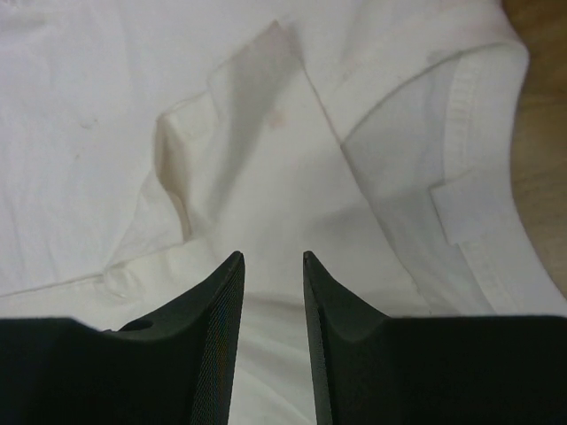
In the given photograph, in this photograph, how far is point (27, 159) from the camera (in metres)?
0.279

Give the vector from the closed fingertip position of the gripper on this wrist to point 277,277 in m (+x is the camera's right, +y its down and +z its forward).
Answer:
(0.001, 0.020, 0.067)

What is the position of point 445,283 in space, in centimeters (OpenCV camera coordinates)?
(8.4, 3.6, 18.2)

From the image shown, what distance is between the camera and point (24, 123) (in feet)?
0.895

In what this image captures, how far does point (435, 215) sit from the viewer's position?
0.178 metres

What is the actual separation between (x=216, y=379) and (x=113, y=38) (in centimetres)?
23.2

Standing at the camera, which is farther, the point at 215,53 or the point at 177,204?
the point at 177,204

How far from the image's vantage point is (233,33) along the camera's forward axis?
0.652 feet

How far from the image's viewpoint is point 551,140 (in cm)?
15.4

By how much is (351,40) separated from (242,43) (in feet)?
0.205

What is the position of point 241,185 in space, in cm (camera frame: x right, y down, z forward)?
(-2.7, -1.8, 21.4)

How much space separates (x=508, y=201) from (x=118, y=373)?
0.177 m

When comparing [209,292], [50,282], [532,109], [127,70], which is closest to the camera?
[209,292]

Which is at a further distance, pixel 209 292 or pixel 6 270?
pixel 6 270

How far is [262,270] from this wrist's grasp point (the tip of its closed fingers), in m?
0.073

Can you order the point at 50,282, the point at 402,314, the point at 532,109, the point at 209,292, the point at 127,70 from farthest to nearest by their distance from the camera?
the point at 50,282 > the point at 127,70 > the point at 402,314 > the point at 532,109 > the point at 209,292

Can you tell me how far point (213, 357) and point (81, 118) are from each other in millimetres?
235

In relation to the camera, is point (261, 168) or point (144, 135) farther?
point (144, 135)

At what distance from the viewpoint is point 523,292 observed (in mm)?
169

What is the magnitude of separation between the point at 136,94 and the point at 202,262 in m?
0.120

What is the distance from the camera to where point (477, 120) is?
0.536 feet

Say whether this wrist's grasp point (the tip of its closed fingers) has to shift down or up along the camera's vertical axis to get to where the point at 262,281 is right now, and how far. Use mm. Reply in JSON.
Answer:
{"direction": "down", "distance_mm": 23}

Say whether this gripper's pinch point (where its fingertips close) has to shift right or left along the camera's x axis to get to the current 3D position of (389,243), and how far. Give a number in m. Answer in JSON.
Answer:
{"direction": "right", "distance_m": 0.062}

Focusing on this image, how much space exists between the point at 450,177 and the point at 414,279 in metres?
0.057

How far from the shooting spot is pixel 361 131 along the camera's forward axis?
0.602 ft

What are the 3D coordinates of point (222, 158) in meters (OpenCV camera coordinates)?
(-0.039, -0.034, 0.216)

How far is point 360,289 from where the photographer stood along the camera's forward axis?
19.9cm
